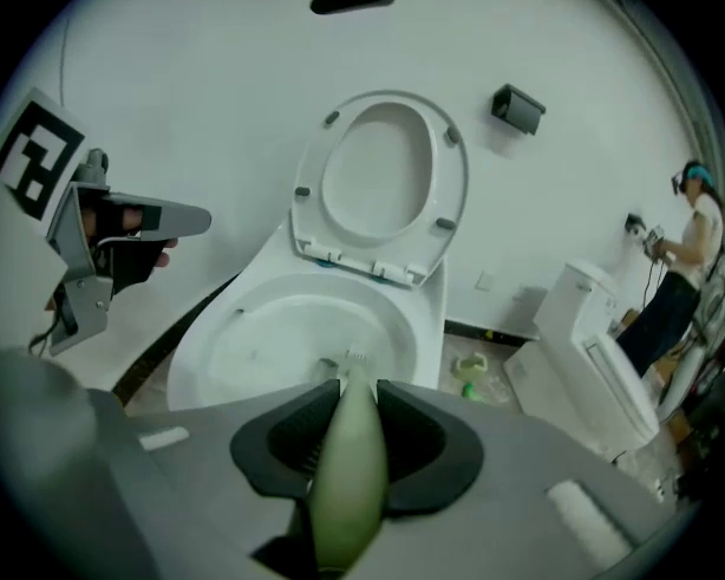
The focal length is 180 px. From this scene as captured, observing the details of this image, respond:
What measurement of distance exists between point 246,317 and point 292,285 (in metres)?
0.113

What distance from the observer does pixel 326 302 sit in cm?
39.6

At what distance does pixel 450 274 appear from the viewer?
2.460ft

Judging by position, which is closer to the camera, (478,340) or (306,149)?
(306,149)

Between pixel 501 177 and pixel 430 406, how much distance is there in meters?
0.816

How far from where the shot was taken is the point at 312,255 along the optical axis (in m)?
0.393

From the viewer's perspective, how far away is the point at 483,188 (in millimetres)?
546

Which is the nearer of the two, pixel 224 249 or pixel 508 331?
pixel 224 249

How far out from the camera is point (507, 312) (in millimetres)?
776

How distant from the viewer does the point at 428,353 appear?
24.5 centimetres

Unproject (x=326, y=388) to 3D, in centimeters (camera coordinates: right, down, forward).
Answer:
(-2.1, 5.7, 9.5)

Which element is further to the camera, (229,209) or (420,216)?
(229,209)

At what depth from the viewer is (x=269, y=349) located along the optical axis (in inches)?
12.10

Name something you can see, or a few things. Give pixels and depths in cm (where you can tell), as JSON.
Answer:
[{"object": "green bottle", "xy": [471, 392], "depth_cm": 60.3}, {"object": "bowl", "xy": [224, 327], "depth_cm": 24.5}, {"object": "pale green toilet brush handle", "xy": [347, 476]}]

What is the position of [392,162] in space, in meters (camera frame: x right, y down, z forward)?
(0.063, -0.265, 0.323)

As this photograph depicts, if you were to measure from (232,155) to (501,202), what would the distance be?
113.0 cm

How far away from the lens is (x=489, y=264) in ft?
2.249

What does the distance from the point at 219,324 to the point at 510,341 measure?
1.281 meters
